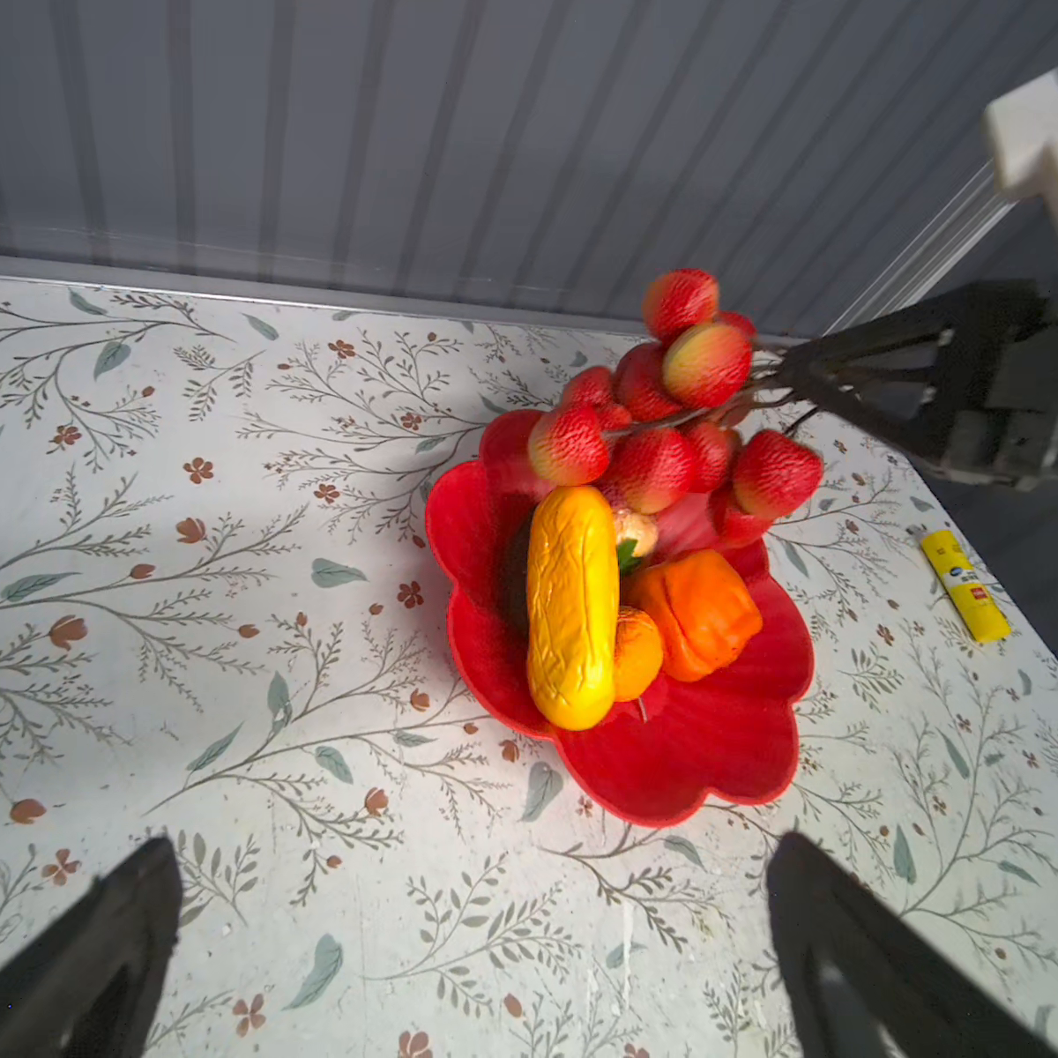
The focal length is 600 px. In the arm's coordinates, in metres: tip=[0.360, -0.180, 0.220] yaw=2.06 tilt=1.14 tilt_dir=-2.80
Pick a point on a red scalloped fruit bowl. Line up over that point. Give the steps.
Red scalloped fruit bowl: pixel (715, 743)
Spot straight below the gripper: (312, 964)
Offset right in the image ≈ 0.216 m
Offset up in the image ≈ 0.101 m
Image right, in the arm's axes = (cos(yaw), sin(yaw)) = (cos(2.06), sin(2.06)) = (-0.470, 0.883)
Image up, in the arm's axes = (-sin(yaw), cos(yaw)) = (-0.883, -0.470)
Move = offset right · image right + offset up · image up = 0.216 · (-0.470, 0.883) + 0.101 · (-0.883, -0.470) = (-0.191, 0.143) m
Goal = tip + move = (0.360, -0.180) + (-0.191, 0.143) = (0.169, -0.037) m
Distance to move = √((-0.191)² + 0.143²) = 0.239 m
Lined up before moving (within 0.02 m)? 0.239 ≥ 0.02, so no
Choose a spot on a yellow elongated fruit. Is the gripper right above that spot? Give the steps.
Yellow elongated fruit: pixel (574, 545)
Spot straight below the gripper: (312, 964)
Offset right in the image ≈ 0.094 m
Offset up in the image ≈ 0.158 m
Image right, in the arm's axes = (cos(yaw), sin(yaw)) = (cos(2.06), sin(2.06)) = (-0.470, 0.883)
Image up, in the arm's axes = (-sin(yaw), cos(yaw)) = (-0.883, -0.470)
Move = offset right · image right + offset up · image up = 0.094 · (-0.470, 0.883) + 0.158 · (-0.883, -0.470) = (-0.184, 0.009) m
Goal = tip + move = (0.360, -0.180) + (-0.184, 0.009) = (0.176, -0.171) m
Distance to move = √((-0.184)² + 0.009²) = 0.184 m
Lined up (within 0.02 m)? 0.184 ≥ 0.02, so no
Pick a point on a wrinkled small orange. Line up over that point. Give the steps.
Wrinkled small orange: pixel (639, 651)
Spot straight below the gripper: (312, 964)
Offset right in the image ≈ 0.152 m
Offset up in the image ≈ 0.132 m
Image right, in the arm's axes = (cos(yaw), sin(yaw)) = (cos(2.06), sin(2.06)) = (-0.470, 0.883)
Image up, in the arm's axes = (-sin(yaw), cos(yaw)) = (-0.883, -0.470)
Move = offset right · image right + offset up · image up = 0.152 · (-0.470, 0.883) + 0.132 · (-0.883, -0.470) = (-0.188, 0.072) m
Goal = tip + move = (0.360, -0.180) + (-0.188, 0.072) = (0.172, -0.108) m
Distance to move = √((-0.188)² + 0.072²) = 0.201 m
Lined up before moving (within 0.02 m)? 0.201 ≥ 0.02, so no
